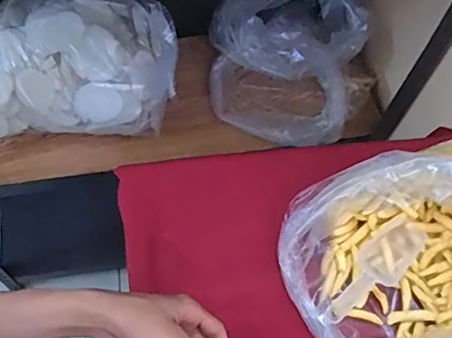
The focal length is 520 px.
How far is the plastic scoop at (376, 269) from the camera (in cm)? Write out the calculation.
Edges: (408, 220), (336, 322)
Actual span ≈ 14.8 cm
Span in the image = √((408 - 336)² + (322 - 220)²) = 125 px
Depth = focal length · actual span / span in the image = 520 · 14.8 / 125 = 61.6 cm
